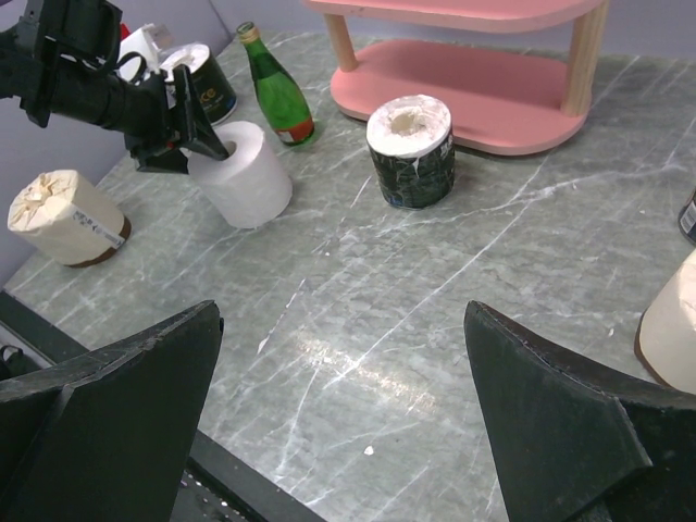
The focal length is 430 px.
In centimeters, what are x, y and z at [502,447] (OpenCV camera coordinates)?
(3.8, 4.9, 11.0)

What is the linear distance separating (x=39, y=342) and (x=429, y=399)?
570mm

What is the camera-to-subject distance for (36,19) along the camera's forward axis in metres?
0.367

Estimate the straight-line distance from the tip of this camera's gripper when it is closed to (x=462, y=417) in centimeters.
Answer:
31.5

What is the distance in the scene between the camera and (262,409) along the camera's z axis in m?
0.471

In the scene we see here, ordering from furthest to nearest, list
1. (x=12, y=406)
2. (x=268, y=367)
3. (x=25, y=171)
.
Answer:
1. (x=25, y=171)
2. (x=268, y=367)
3. (x=12, y=406)

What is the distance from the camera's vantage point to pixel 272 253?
1.913 feet

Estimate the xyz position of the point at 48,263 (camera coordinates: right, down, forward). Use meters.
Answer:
(-0.514, 0.008, 0.705)

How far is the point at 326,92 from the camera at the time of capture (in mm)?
743

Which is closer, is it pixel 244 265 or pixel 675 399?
pixel 675 399

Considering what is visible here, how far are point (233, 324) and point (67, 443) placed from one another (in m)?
0.482

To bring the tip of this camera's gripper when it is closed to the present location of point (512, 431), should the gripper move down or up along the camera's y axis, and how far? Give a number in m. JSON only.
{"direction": "down", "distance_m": 0.023}

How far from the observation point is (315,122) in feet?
2.322

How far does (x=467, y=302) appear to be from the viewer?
1.548 ft

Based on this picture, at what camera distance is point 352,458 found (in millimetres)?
419

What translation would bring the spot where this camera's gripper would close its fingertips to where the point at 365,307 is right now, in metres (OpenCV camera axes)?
(0.016, 0.038, 0.353)

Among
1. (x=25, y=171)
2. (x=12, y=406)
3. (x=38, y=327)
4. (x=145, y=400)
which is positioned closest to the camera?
(x=12, y=406)

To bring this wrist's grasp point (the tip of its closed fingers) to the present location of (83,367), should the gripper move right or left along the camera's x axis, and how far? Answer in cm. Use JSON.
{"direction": "left", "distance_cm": 5.0}

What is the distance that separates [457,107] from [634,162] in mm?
234

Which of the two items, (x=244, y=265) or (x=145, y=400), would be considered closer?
(x=145, y=400)

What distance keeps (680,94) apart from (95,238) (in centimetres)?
83.5

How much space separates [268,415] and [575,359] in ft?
1.400

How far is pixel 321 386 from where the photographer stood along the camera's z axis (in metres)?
0.466

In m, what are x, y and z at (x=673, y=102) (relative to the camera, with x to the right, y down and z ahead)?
(0.405, -0.199, 0.540)

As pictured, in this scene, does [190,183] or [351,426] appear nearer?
[351,426]

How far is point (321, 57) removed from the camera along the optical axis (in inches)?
31.77
